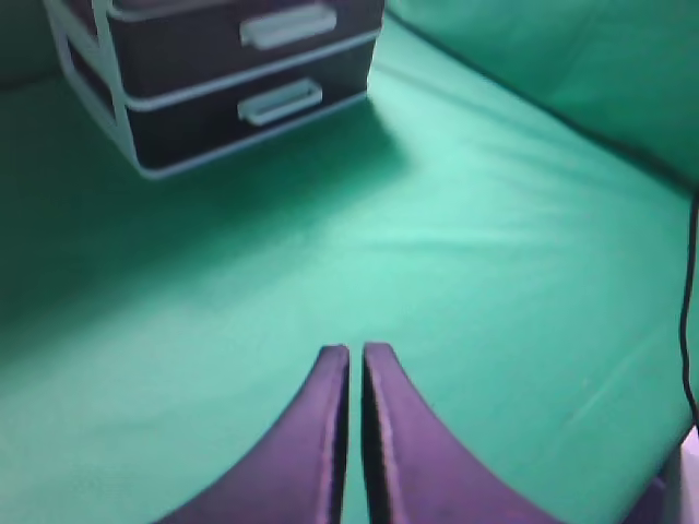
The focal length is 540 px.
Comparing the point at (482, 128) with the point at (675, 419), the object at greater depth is the point at (482, 128).
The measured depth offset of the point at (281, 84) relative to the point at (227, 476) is 22 inches.
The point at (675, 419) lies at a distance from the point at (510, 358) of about 6 inches.
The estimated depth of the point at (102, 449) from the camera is 17 inches.
